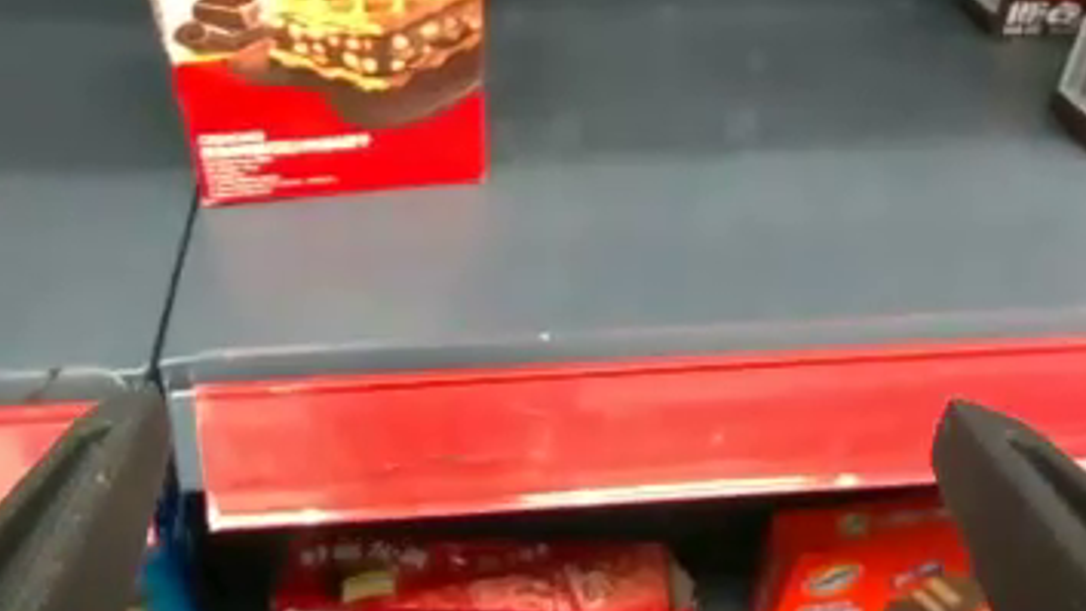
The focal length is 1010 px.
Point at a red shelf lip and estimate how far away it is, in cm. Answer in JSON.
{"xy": [338, 449], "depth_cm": 25.8}
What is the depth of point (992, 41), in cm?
41.9
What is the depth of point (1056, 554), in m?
0.10
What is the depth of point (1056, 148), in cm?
34.8
